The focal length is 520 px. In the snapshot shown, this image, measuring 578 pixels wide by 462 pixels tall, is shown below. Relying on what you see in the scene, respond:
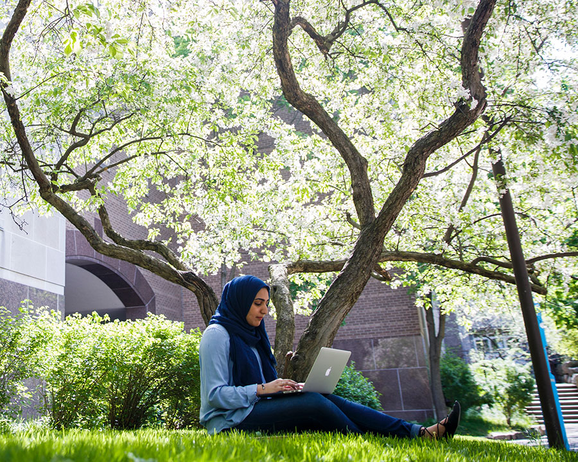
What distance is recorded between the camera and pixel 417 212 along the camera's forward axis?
1012 cm

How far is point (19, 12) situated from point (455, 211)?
7.28 metres

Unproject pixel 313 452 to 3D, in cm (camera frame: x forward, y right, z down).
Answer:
(239, 11, 101)

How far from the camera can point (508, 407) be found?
15633mm

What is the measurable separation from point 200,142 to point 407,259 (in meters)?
4.44

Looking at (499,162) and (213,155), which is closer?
(499,162)

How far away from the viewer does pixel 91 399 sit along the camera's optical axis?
7.14m

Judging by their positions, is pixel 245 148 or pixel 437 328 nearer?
pixel 245 148

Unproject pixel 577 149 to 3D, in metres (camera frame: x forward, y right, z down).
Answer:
(5.95, 3.28, -0.92)

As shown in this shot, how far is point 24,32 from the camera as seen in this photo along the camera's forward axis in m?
8.74

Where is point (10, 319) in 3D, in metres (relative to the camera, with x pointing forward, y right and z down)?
(7.16, -3.80, 1.21)

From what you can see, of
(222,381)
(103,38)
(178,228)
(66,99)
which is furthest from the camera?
(178,228)

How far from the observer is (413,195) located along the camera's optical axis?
32.9 feet

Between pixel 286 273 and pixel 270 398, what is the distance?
3.97m

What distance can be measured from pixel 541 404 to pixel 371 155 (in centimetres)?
546

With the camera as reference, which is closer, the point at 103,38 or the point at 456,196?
the point at 103,38

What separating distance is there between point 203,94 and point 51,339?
4.69 metres

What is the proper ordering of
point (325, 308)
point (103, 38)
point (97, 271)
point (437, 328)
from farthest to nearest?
1. point (437, 328)
2. point (97, 271)
3. point (325, 308)
4. point (103, 38)

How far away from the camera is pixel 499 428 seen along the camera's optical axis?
15.3 m

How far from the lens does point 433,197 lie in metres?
10.2

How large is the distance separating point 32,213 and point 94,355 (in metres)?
4.61

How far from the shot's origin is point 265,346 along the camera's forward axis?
4359mm

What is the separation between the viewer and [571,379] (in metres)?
21.7
